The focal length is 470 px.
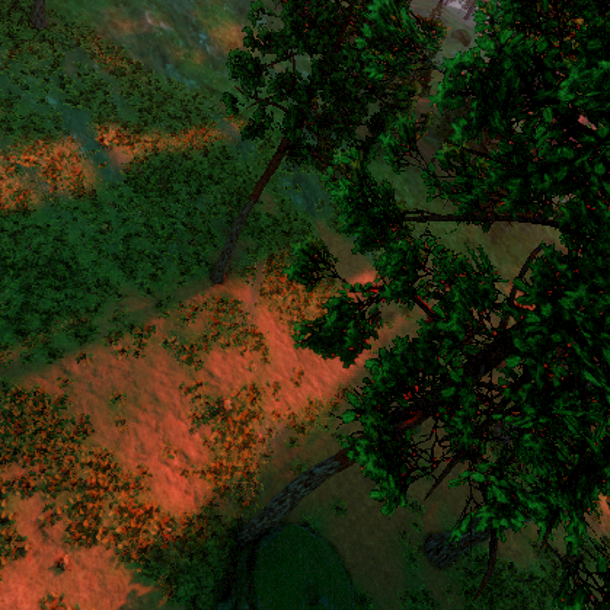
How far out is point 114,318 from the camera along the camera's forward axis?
2380 cm

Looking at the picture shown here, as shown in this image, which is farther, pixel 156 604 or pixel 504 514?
pixel 156 604

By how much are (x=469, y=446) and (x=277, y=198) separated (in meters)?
29.0

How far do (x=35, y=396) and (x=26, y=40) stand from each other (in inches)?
896

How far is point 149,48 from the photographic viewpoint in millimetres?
34021

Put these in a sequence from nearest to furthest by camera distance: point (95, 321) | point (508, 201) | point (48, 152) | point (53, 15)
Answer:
point (508, 201) < point (95, 321) < point (48, 152) < point (53, 15)

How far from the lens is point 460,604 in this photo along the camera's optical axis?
2294cm

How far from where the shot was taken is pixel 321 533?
22373mm

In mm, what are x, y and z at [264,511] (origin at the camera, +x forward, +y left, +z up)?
(18973, 1653, -7979)

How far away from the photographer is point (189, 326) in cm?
2510

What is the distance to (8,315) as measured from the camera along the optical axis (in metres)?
21.3

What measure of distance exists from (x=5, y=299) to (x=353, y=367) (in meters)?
19.1

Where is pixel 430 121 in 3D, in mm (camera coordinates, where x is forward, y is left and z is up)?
(17675, -4806, 7151)

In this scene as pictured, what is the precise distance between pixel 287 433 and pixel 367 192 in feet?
59.0

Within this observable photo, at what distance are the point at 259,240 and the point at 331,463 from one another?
18.1m

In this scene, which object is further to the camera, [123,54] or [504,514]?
[123,54]

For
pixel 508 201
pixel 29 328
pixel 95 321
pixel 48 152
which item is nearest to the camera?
pixel 508 201

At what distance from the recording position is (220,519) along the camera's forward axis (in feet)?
67.7

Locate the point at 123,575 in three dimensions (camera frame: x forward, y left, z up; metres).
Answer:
(17.72, 6.72, -9.81)

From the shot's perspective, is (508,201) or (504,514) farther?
(508,201)

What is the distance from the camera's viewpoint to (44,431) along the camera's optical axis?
1943 cm

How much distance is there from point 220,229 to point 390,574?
2097 centimetres

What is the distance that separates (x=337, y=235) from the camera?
36.1m
